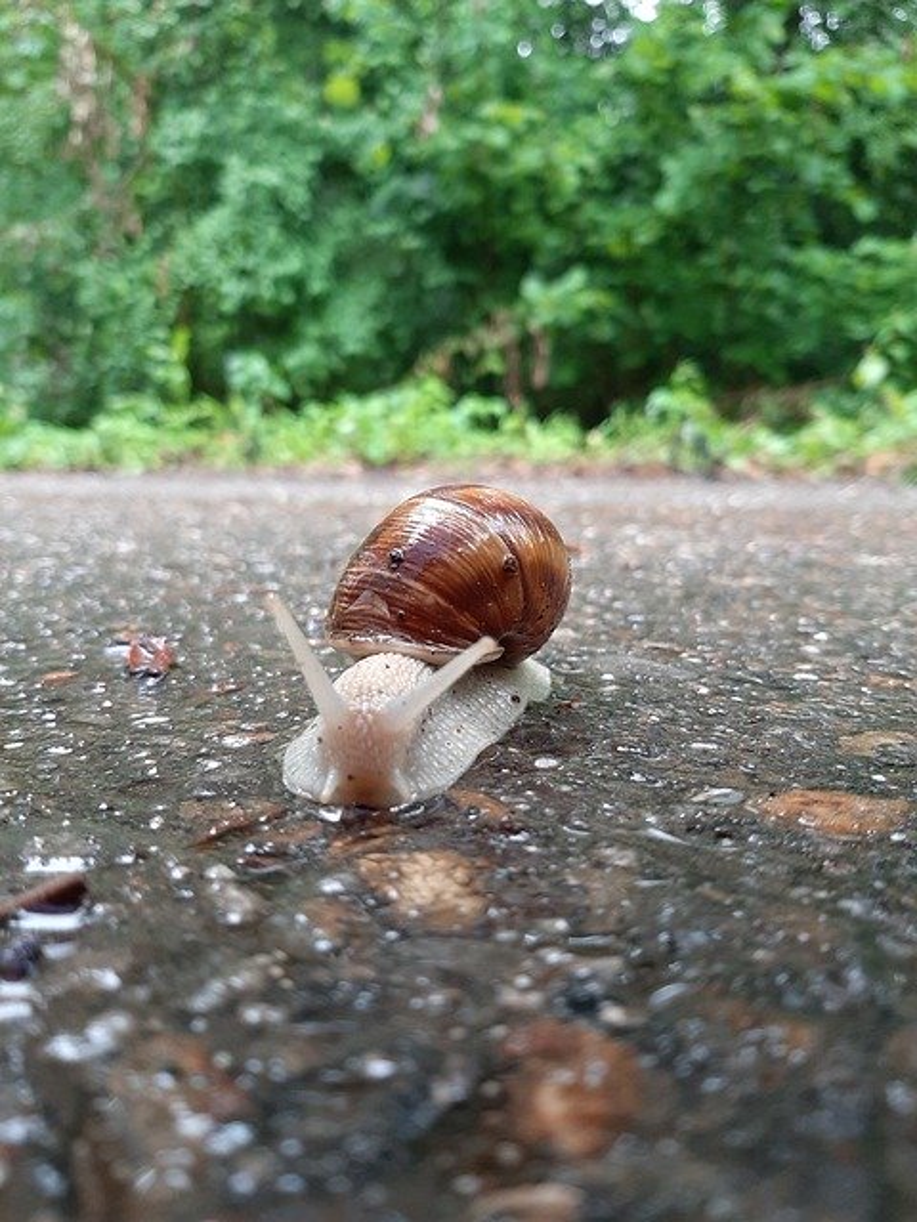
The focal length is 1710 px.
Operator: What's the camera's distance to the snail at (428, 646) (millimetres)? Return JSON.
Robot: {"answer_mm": 269}
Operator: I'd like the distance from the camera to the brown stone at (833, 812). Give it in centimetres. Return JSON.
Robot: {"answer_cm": 22.2}
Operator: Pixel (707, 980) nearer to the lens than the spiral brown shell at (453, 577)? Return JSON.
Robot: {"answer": true}
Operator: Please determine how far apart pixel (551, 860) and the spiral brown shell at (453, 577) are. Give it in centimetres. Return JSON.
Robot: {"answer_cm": 7.4}
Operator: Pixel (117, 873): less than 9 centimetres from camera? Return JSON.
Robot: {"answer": false}
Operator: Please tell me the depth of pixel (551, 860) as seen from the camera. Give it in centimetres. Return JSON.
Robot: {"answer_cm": 20.8}
